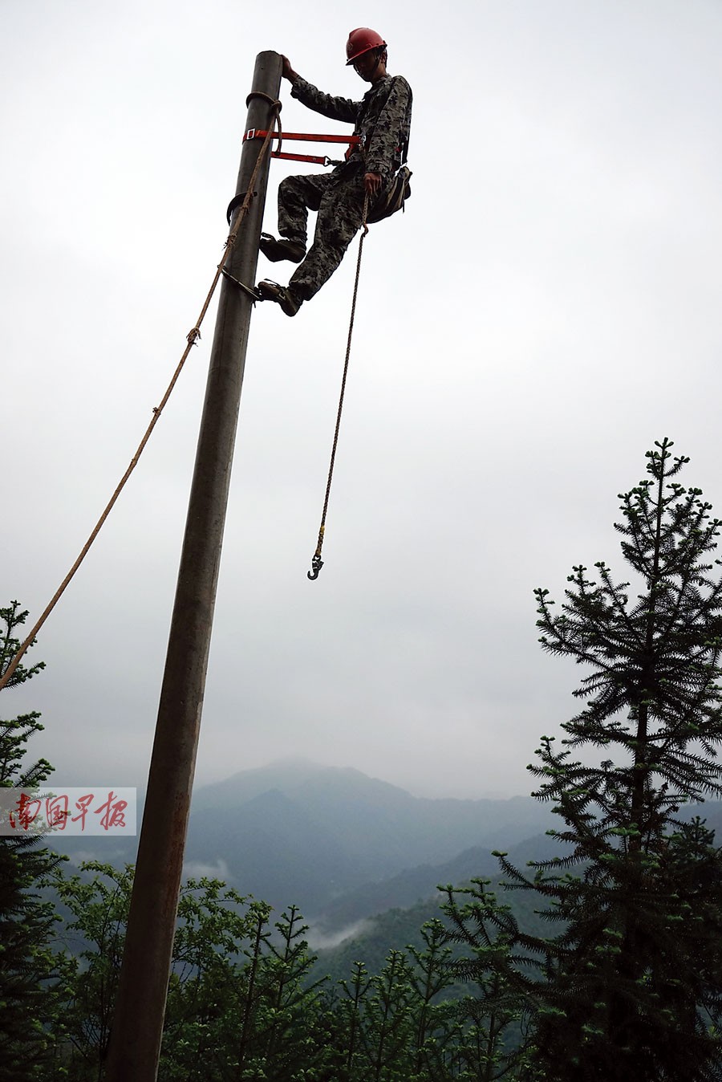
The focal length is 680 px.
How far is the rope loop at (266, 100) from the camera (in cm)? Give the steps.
Opposite edges: (245, 98), (281, 106)
Physical span ≈ 18.4 cm
Span in pixels = √((281 − 245)² + (106 − 98)²) = 37 px
Distance = focal length × physical span ÷ span in pixels = 680 × 18.4 ÷ 37 = 338.2 cm
